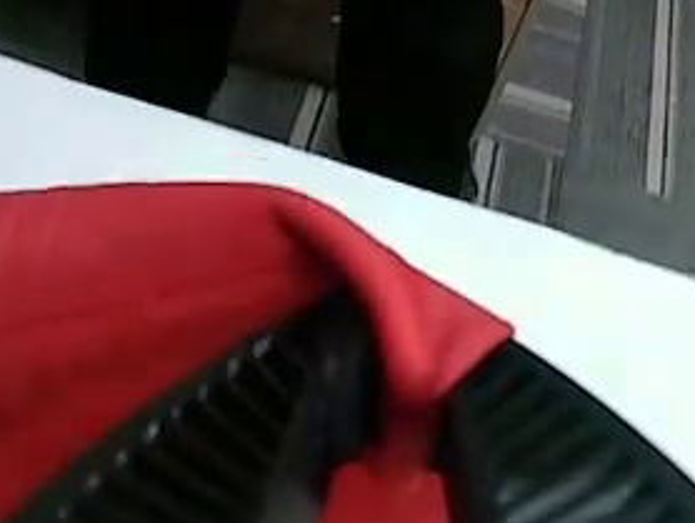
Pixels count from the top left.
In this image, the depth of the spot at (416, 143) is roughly 102.9cm.
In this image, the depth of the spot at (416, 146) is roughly 103.2cm.
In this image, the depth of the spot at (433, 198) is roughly 49.2cm.
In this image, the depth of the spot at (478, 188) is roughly 134.8cm.
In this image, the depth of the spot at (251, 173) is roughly 48.0cm.
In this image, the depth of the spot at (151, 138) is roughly 48.1cm.
